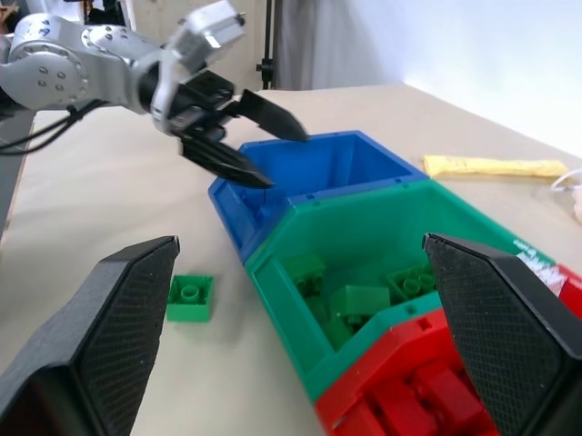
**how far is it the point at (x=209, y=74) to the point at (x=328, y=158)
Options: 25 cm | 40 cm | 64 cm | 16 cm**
16 cm

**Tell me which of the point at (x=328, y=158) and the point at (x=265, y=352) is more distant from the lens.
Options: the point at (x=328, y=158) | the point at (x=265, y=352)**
the point at (x=328, y=158)

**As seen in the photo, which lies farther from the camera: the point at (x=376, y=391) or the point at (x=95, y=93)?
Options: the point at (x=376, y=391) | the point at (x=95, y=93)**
the point at (x=95, y=93)

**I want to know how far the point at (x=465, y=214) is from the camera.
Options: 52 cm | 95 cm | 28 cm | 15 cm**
28 cm

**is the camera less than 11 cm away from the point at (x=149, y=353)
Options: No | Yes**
Yes

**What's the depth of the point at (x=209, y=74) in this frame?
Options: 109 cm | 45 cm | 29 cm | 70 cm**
29 cm

